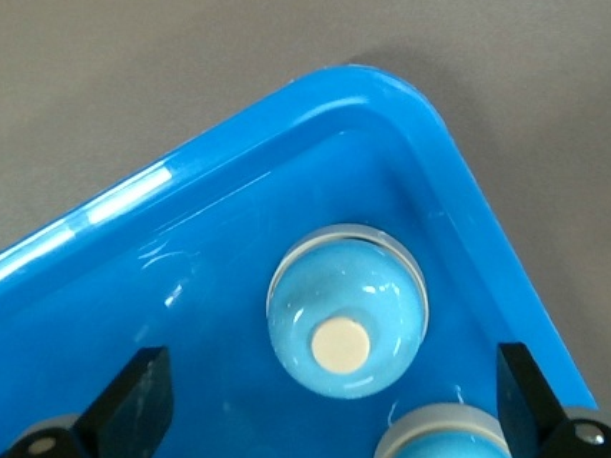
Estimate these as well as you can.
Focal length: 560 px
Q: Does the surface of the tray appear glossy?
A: Yes, it appears glossy.
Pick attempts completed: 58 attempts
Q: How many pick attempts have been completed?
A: 58 attempts
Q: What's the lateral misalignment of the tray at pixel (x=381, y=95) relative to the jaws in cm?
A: 1.5 cm right
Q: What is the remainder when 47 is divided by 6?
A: The remainder is 5.
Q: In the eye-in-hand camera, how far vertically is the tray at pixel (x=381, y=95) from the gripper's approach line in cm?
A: 7.6 cm up
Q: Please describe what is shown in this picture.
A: A glossy blue tray rests on a grey-brown surface and holds two light blue, rounded objects with pale rims, while two black gripper fingers appear at the lower edge.
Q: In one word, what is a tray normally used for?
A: Carrying
